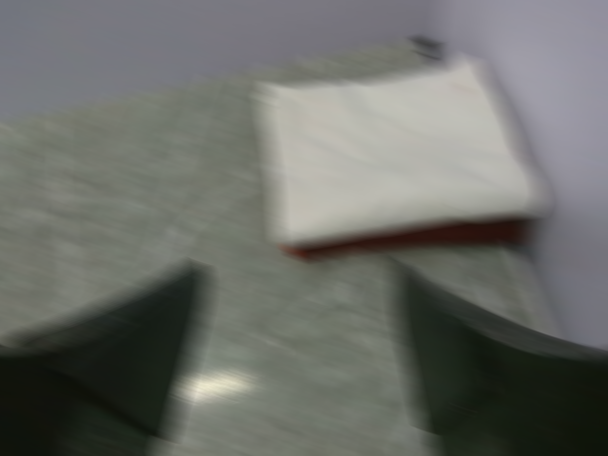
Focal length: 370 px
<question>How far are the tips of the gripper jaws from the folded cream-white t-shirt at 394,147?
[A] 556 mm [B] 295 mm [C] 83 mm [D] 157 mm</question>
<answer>B</answer>
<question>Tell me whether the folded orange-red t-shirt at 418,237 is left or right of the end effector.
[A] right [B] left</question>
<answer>A</answer>
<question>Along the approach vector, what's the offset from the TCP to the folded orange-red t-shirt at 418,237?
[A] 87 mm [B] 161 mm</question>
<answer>B</answer>
